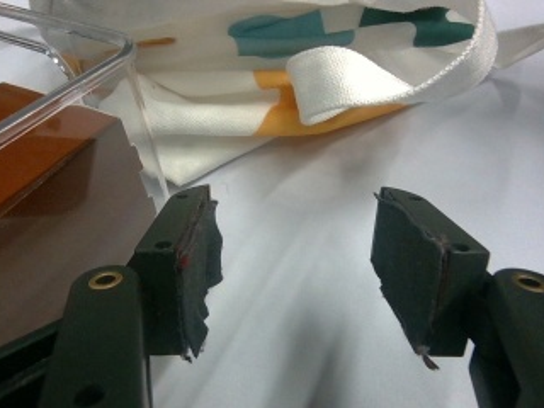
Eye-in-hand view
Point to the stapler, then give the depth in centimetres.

No stapler in view, so I can't say.

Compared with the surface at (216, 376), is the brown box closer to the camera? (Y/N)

Y.

